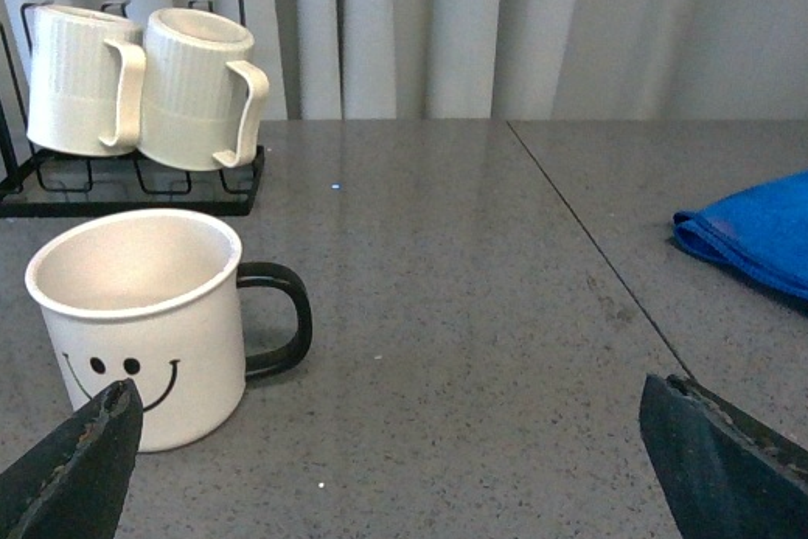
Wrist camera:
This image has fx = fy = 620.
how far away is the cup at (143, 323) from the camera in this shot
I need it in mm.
249 millimeters
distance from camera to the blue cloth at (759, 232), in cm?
42.5 centimeters
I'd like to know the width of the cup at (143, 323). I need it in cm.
11.5 centimeters
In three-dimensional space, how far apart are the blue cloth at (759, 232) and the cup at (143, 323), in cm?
41.6 centimeters
